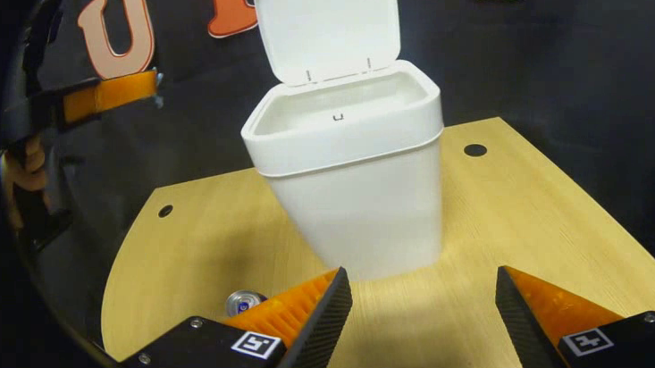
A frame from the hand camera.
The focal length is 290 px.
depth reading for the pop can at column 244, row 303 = 31 centimeters
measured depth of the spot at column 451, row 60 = 52 centimeters
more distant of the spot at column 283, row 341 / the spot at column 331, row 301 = The spot at column 331, row 301
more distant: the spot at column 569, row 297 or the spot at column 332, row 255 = The spot at column 332, row 255
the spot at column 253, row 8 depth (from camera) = 44 centimeters
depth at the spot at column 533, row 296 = 9 centimeters
